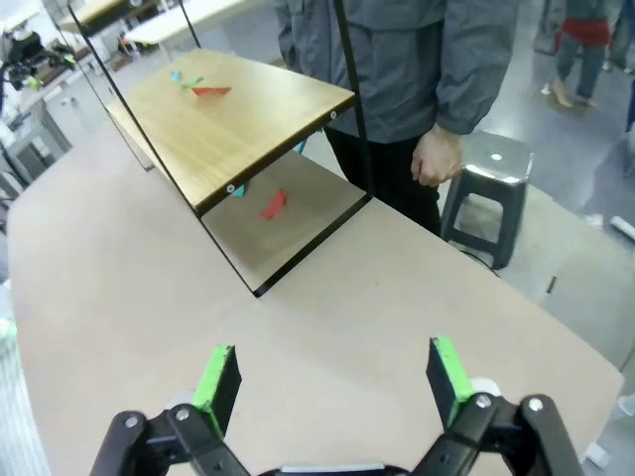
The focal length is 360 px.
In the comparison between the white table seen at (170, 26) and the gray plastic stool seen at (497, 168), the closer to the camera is the gray plastic stool.
